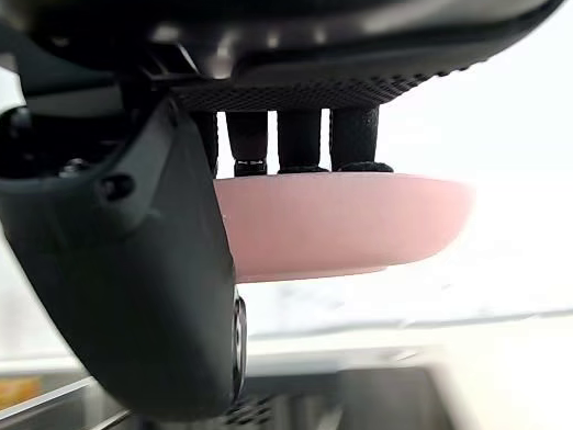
* **measured depth of the plate at x=354, y=225:** 8 centimetres
* **true distance the surface at x=502, y=296 to the surface at x=137, y=374:** 47 centimetres
* **the surface at x=519, y=140 z-depth:** 44 centimetres
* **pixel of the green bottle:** no green bottle in this image
